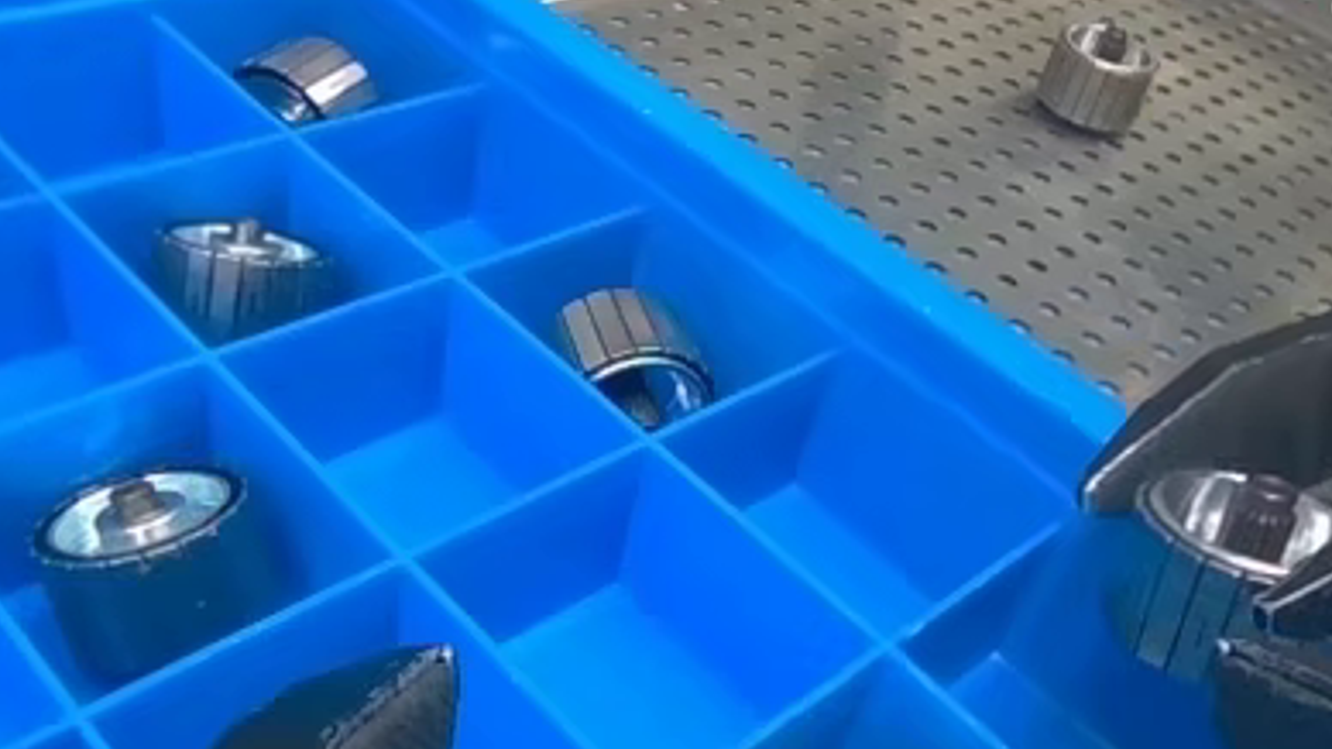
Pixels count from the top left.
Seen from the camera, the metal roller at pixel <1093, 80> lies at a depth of 43.3 centimetres.
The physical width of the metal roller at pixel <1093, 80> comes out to 3.3 centimetres.
